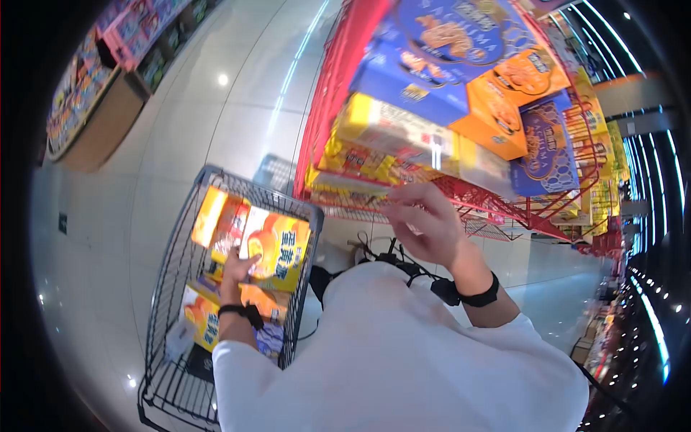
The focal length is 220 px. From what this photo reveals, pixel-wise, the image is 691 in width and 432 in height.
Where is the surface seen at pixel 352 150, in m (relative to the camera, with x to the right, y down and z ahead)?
(-0.046, -0.253, 0.747)

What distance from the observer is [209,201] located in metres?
0.55

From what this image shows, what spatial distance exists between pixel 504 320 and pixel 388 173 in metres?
0.73

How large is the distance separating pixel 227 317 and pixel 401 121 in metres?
0.55

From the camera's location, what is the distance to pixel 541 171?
39.5 cm

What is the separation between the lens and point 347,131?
0.36 metres

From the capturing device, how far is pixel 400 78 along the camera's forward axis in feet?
0.92

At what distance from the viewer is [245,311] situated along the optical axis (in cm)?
46.4

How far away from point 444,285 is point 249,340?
1.312 ft

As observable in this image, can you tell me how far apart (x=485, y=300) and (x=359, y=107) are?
1.251 ft

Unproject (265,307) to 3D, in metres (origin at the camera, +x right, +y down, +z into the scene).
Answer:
(-0.370, 0.312, 0.719)

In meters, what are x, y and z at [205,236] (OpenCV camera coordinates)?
(-0.496, 0.041, 0.552)

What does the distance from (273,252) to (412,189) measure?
519 mm

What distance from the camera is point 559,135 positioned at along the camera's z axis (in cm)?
34.3

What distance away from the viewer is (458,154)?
40.8 centimetres

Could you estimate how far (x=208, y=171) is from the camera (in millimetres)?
482

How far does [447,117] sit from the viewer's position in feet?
1.18
